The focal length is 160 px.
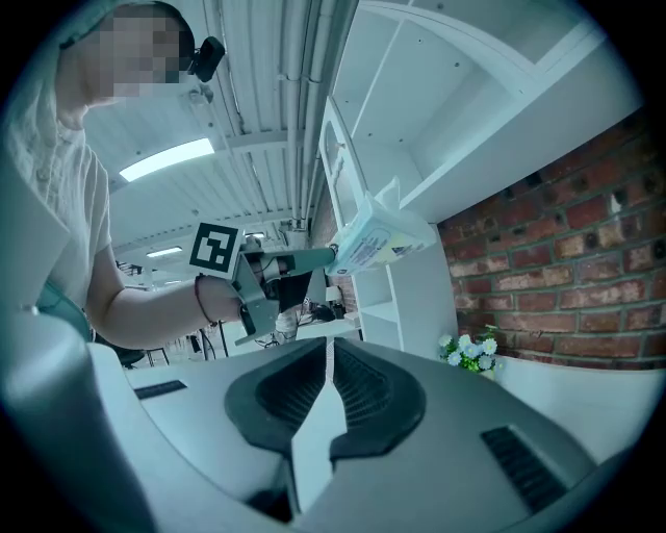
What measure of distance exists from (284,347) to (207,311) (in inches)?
5.28

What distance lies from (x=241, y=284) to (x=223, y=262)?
0.032m

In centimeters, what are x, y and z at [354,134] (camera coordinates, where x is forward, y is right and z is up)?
(42.3, 7.2, 41.3)

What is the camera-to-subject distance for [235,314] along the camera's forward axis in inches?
6.98

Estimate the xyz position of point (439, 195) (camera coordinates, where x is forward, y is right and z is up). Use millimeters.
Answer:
(261, 212, 133)

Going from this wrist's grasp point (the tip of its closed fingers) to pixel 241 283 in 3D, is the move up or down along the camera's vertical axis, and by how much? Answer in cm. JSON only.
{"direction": "up", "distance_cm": 3.0}

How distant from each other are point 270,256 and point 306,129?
1.615 metres

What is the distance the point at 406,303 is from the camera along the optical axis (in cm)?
38.2

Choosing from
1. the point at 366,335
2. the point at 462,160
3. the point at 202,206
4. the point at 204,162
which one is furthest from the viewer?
the point at 202,206

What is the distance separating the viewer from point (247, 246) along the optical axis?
183 mm

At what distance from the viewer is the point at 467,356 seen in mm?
272

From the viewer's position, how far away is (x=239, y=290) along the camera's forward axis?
0.523 ft

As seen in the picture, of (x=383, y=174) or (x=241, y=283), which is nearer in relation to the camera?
(x=241, y=283)

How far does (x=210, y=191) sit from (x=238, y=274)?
300.5 centimetres

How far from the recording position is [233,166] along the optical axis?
1.789 meters

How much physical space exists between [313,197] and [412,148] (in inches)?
89.24

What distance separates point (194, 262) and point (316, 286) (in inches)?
102.73

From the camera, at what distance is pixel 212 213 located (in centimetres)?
273.4

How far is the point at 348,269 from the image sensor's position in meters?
0.223

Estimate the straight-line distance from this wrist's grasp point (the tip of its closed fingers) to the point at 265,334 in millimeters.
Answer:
120

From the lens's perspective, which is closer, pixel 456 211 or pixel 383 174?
pixel 456 211

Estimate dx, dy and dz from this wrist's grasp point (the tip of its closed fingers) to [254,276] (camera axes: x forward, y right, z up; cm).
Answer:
(6.0, -8.1, 3.8)

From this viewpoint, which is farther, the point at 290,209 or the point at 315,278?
the point at 290,209

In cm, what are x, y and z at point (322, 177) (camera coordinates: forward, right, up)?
(206.6, -14.1, 120.9)

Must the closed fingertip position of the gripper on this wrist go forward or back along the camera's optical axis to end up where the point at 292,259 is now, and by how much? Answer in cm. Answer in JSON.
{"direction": "forward", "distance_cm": 9.1}

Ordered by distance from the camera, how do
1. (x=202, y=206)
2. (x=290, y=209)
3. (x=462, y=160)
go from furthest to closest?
1. (x=290, y=209)
2. (x=202, y=206)
3. (x=462, y=160)

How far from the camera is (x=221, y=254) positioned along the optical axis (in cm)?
15.4
